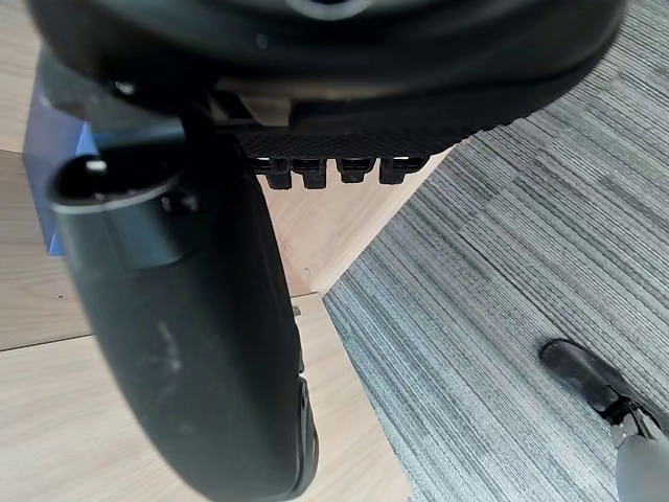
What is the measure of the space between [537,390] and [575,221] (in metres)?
0.283

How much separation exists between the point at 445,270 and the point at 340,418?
1.095 feet

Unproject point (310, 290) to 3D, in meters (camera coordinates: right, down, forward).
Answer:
(-0.062, 0.080, 0.697)

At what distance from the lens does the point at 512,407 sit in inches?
21.35

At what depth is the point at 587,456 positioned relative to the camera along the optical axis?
0.483 m

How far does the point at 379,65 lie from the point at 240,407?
65 millimetres

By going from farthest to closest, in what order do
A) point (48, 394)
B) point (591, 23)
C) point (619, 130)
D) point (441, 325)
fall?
point (441, 325), point (619, 130), point (48, 394), point (591, 23)

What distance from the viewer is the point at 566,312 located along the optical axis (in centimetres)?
50.3

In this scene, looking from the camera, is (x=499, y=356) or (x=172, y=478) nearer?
(x=172, y=478)

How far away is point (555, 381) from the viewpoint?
1.670 ft

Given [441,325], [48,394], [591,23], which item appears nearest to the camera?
[591,23]

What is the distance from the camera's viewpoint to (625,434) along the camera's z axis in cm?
42.8

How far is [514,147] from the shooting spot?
1.772ft

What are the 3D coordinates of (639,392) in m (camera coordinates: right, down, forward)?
(0.440, 0.203, 0.451)

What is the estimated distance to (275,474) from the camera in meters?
0.074

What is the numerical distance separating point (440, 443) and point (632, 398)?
32.1 centimetres

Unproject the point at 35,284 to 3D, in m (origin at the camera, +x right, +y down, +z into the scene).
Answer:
(-0.357, 0.037, 0.367)

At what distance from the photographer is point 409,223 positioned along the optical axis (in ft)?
2.105

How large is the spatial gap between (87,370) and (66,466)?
0.306 feet

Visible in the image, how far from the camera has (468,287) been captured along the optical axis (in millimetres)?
582

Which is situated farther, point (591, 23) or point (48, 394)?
point (48, 394)

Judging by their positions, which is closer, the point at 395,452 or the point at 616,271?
the point at 616,271

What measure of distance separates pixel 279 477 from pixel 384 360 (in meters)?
0.633
